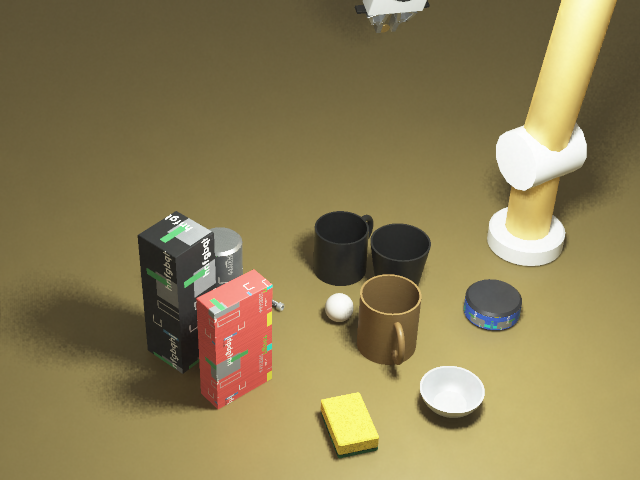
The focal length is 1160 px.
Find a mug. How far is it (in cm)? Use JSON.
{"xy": [338, 256], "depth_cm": 175.5}
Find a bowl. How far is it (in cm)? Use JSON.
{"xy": [451, 391], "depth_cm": 161.8}
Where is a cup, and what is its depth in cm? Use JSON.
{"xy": [400, 248], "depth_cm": 179.0}
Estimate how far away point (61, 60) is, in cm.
229.8
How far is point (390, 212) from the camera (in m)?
1.942
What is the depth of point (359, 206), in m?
1.953
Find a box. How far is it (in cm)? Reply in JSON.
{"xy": [235, 338], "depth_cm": 152.8}
